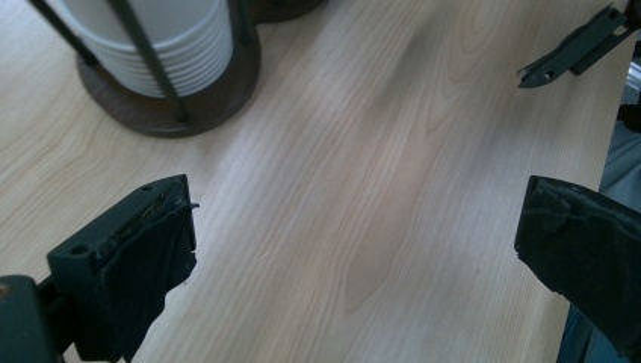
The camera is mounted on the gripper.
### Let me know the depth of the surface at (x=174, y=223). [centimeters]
8.0

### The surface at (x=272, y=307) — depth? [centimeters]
18.1

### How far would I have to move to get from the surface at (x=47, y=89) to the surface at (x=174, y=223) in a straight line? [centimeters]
18.5

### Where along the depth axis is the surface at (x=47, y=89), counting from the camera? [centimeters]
19.6

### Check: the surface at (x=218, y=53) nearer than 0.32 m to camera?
yes

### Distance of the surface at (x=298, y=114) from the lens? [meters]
0.214

